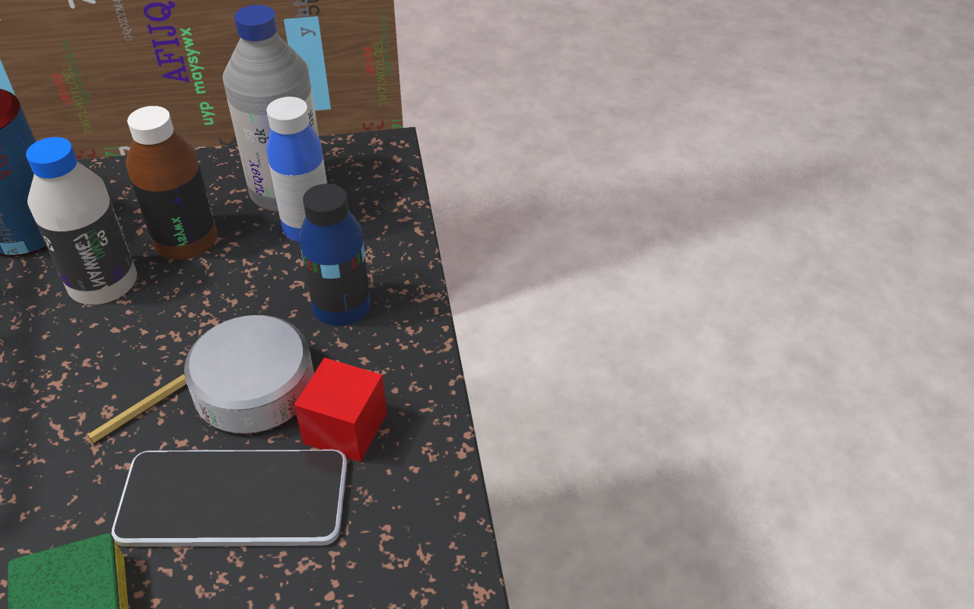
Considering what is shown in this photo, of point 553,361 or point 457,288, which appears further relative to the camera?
point 457,288

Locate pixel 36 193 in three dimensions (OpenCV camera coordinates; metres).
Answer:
(-0.316, -0.078, 0.670)

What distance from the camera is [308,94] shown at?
758mm

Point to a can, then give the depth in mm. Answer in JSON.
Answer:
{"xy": [248, 373], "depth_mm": 644}

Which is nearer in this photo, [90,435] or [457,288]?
[90,435]

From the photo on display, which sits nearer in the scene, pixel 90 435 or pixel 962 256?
pixel 90 435

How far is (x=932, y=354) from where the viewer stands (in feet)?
5.15

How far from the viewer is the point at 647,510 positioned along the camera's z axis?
1367 millimetres

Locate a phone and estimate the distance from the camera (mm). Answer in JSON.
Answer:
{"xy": [232, 498], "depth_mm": 608}

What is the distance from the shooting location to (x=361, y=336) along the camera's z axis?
0.71m

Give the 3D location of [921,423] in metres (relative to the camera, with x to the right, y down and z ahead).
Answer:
(0.671, 0.184, 1.474)

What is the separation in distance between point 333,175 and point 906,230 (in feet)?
4.30

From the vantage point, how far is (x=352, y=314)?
71.6cm

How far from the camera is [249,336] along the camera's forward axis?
667 millimetres

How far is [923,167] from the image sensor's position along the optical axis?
6.263 ft

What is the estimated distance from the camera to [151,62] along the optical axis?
3.875 ft

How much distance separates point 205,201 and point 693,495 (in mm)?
891

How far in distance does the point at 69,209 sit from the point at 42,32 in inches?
22.56

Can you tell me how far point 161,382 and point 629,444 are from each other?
89.9 centimetres
